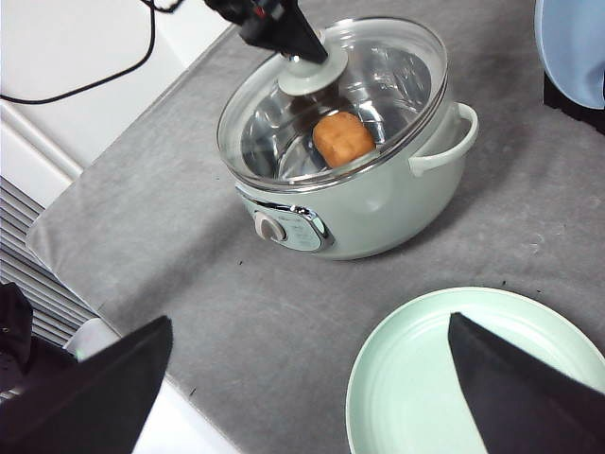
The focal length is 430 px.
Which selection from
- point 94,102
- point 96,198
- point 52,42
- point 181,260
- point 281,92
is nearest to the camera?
point 281,92

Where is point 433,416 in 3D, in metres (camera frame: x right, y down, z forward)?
(0.099, 0.155, 0.348)

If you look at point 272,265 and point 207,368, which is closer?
point 207,368

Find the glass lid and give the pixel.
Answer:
(333, 95)

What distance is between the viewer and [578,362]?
0.326 meters

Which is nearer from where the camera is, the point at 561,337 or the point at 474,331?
the point at 474,331

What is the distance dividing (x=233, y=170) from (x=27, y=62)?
1.129 m

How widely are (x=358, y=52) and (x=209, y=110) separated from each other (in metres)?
0.388

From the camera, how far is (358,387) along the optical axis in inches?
14.59

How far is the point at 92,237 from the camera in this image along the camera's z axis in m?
0.691

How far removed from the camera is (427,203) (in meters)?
0.409

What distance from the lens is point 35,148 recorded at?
4.254 feet

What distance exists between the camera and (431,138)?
14.59 inches

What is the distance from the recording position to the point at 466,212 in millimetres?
453

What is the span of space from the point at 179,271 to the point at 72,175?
3.468ft

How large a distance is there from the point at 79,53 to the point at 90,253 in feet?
2.994

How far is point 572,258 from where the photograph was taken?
1.258ft

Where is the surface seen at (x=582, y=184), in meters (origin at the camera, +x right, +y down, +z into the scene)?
(0.266, -0.040, 0.420)
